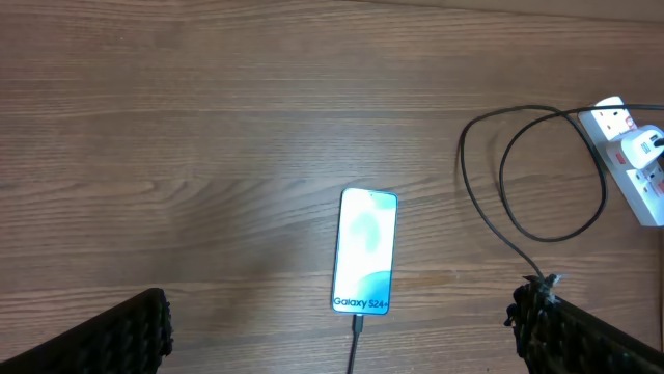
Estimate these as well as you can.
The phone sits 18 inches from the camera.
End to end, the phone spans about 6 inches.
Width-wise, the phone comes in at 3 inches.
